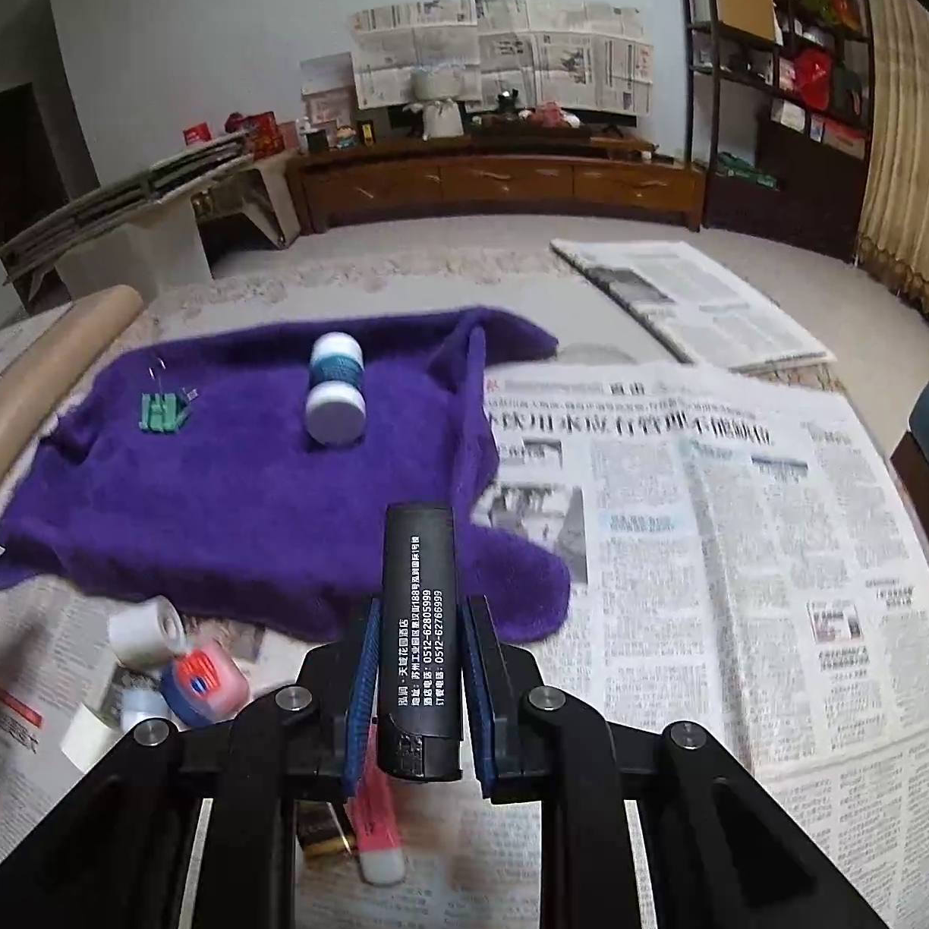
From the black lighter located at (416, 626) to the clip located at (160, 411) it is 307 millimeters.
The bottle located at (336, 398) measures 31 millimeters across.
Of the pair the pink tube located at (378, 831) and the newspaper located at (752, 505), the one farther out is the newspaper.
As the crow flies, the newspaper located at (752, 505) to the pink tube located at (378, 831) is 248 millimeters.
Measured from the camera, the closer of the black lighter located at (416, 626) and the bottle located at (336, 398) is the black lighter.
